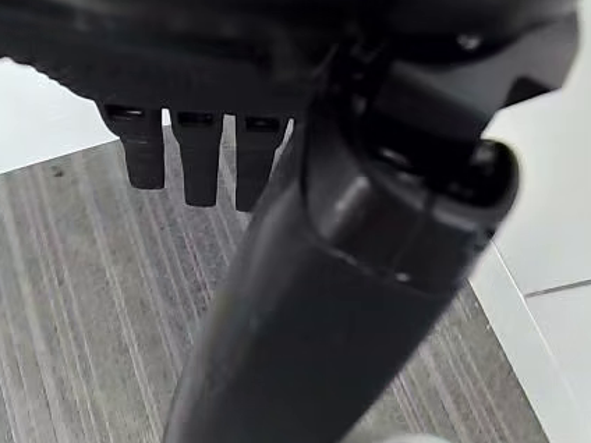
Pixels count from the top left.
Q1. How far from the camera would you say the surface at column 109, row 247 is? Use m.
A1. 0.606 m

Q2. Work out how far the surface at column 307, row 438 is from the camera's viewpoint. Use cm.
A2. 7.1 cm

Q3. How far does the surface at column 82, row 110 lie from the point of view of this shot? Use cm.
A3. 55.6 cm

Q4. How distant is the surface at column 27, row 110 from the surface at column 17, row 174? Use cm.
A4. 15.1 cm

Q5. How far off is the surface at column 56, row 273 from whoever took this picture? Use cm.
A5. 58.7 cm

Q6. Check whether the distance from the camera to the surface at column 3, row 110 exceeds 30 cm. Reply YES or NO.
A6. YES

